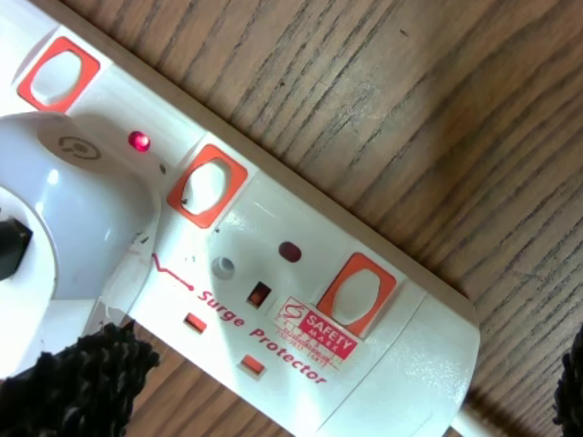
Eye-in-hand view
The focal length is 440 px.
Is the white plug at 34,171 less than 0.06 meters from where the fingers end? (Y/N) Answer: N
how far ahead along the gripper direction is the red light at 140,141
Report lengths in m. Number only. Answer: 0.05
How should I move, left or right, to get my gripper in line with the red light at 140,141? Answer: left
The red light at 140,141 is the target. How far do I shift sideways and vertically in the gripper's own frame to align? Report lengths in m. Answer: left 0.06, then up 0.03
